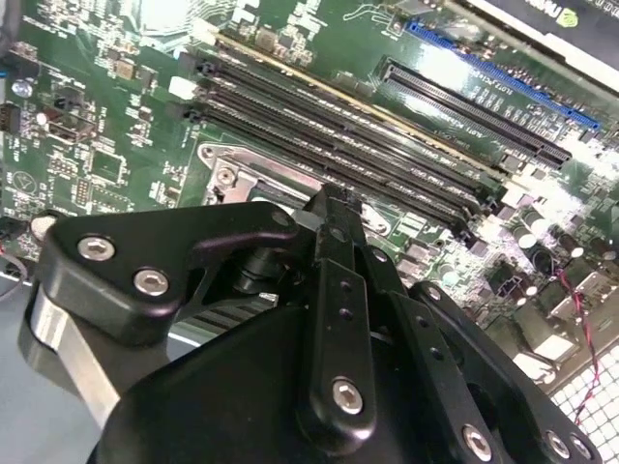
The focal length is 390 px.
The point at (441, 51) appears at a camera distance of 6.1 inches.
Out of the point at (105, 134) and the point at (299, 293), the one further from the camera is the point at (105, 134).
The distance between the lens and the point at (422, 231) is 7.8 inches.
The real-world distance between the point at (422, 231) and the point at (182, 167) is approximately 4.9 inches.
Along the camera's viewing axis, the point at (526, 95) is 6.3 inches out.
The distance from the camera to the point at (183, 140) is 7.2 inches.
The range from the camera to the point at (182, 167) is 7.4 inches.
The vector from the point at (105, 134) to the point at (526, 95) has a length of 7.5 inches.
